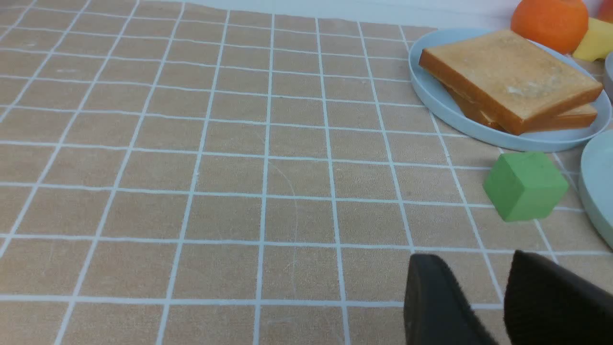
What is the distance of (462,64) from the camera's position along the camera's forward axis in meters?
0.383

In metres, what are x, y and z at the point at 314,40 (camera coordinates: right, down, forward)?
(0.006, -0.146, 0.457)

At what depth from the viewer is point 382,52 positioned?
0.454 meters

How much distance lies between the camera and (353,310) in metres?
0.245

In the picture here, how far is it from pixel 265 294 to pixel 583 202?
242 millimetres

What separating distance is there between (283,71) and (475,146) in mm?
185

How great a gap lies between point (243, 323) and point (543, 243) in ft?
0.681

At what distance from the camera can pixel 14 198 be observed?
272mm

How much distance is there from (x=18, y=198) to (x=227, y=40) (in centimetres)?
24.3

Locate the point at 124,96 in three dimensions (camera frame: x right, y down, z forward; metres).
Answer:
(-0.150, -0.066, 0.354)

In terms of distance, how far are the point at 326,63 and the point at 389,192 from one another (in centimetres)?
17.4

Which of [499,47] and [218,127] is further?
[499,47]

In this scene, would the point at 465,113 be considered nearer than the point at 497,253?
No

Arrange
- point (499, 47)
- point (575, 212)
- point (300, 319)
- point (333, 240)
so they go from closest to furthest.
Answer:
point (300, 319)
point (333, 240)
point (575, 212)
point (499, 47)

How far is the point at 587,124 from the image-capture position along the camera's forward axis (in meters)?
0.386

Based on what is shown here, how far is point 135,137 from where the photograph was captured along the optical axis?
12.69 inches

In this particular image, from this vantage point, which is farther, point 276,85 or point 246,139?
point 276,85

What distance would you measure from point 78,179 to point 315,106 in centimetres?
19.2

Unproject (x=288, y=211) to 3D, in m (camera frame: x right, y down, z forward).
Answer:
(-0.014, 0.023, 0.290)

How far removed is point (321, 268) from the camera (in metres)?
0.261

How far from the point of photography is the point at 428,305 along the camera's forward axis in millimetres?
91

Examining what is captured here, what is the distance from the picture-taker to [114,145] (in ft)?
1.031

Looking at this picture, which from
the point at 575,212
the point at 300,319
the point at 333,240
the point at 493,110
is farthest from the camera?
the point at 493,110
